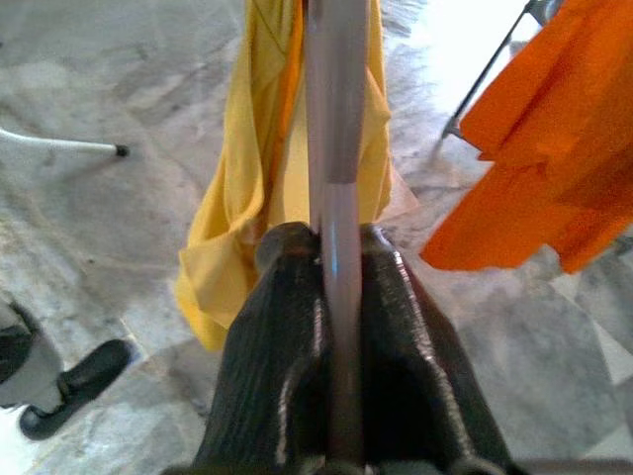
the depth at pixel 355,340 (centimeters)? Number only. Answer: 6.4
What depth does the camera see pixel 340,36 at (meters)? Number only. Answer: 0.062
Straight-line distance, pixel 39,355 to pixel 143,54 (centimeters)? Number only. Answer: 98.1
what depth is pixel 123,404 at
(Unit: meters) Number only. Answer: 0.699
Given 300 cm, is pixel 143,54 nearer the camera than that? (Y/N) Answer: Y
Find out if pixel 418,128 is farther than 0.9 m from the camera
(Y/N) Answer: Y
